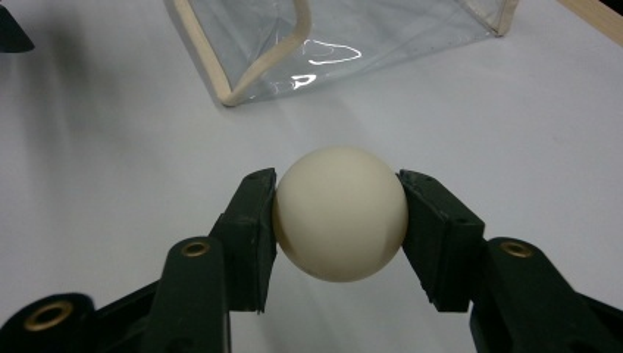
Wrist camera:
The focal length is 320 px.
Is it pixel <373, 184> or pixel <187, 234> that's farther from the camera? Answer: pixel <187, 234>
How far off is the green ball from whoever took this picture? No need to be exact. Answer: I can't find the green ball in this picture.
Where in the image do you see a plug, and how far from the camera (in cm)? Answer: This image doesn't seem to have a plug in it.
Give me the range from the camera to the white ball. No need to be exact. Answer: approximately 7 cm
